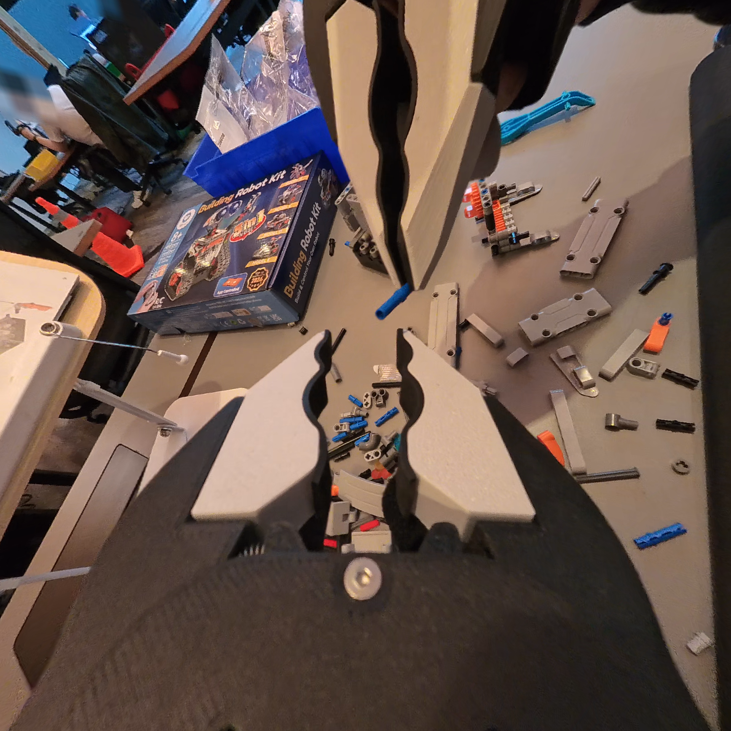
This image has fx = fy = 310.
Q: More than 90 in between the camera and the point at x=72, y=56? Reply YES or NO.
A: YES
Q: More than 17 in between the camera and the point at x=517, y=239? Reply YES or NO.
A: NO
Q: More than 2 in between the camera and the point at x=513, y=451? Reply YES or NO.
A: YES
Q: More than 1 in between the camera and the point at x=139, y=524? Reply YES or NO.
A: YES
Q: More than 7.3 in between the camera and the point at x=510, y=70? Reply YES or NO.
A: NO
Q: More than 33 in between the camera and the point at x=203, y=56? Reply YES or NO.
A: YES
